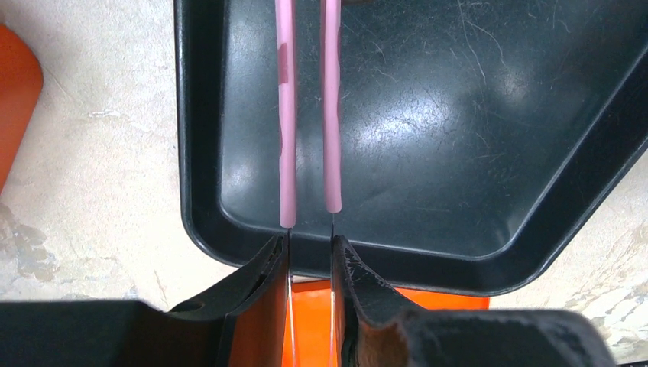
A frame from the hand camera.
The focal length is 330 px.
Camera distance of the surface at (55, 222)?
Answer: Approximately 223 millimeters.
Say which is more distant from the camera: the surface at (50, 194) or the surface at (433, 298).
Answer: The surface at (433, 298).
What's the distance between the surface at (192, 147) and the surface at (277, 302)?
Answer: Approximately 105 millimeters.
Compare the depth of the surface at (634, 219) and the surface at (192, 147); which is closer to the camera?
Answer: The surface at (192, 147).
